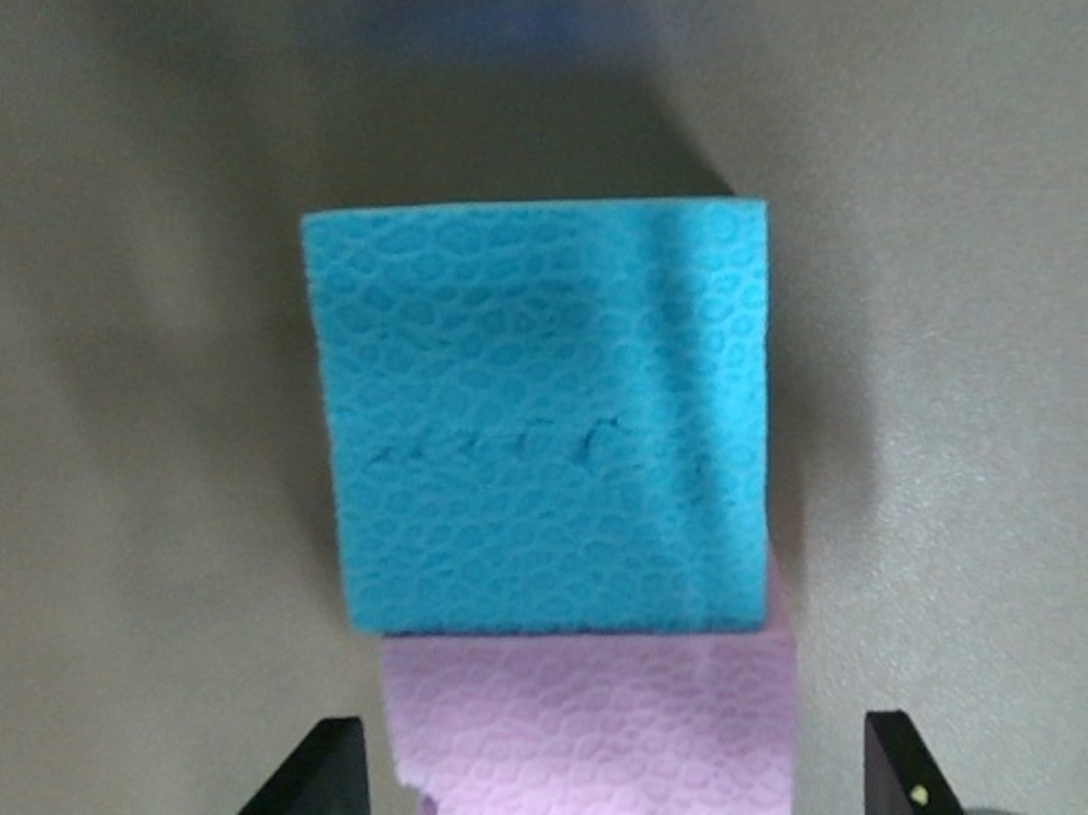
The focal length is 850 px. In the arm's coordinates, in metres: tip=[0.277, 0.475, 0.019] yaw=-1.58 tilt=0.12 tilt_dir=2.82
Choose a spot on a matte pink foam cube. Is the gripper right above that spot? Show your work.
Matte pink foam cube: at (603, 774)
Where the gripper would land: (617, 723)
Offset right in the picture ~ 0.001 m
Offset up in the picture ~ 0.013 m (as if seen from straight overhead; perspective puts the point's pixel below the landing spot)
Picture right, in the arm's axes = (cos(yaw), sin(yaw)) = (cos(-1.58), sin(-1.58)) = (-0.009, -1.000)
Picture up, in the arm's axes = (-sin(yaw), cos(yaw)) = (1.000, -0.009)
Move = offset right * picture right + offset up * picture up = 0.001 * (-0.009, -1.000) + 0.013 * (1.000, -0.009) = (0.013, -0.001) m
Goal = tip + move = (0.277, 0.475) + (0.013, -0.001) = (0.290, 0.474) m
Distance to move = sqrt(0.013**2 + (-0.001)**2) = 0.013 m
Lined up (within 0.02 m)? 0.013 < 0.02, so yes
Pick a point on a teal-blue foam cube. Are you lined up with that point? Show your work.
Teal-blue foam cube: at (544, 412)
Where the gripper would land: (617, 723)
Offset right in the picture ~ -0.006 m
Offset up in the picture ~ 0.069 m
Picture right, in the arm's axes = (cos(yaw), sin(yaw)) = (cos(-1.58), sin(-1.58)) = (-0.009, -1.000)
Picture up, in the arm's axes = (-sin(yaw), cos(yaw)) = (1.000, -0.009)
Move = offset right * picture right + offset up * picture up = -0.006 * (-0.009, -1.000) + 0.069 * (1.000, -0.009) = (0.069, 0.005) m
Goal = tip + move = (0.277, 0.475) + (0.069, 0.005) = (0.346, 0.480) m
Distance to move = sqrt(0.069**2 + 0.005**2) = 0.069 m
Lined up (within 0.02 m)? 0.069 >= 0.02, so no
